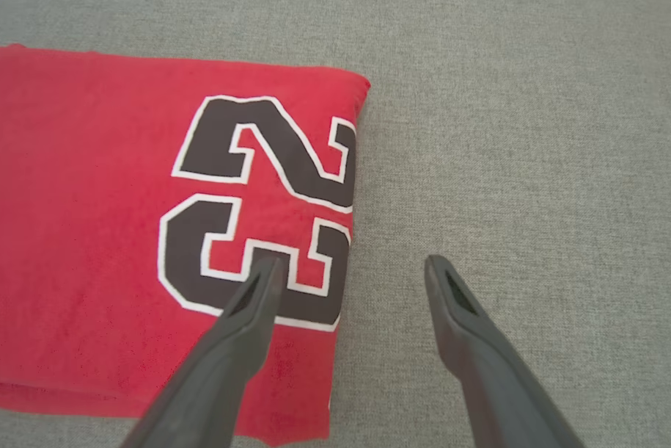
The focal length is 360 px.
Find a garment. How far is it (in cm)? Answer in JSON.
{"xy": [41, 223], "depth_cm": 13.7}
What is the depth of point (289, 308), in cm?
13.2
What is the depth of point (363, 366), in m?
0.154
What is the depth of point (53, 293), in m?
0.132
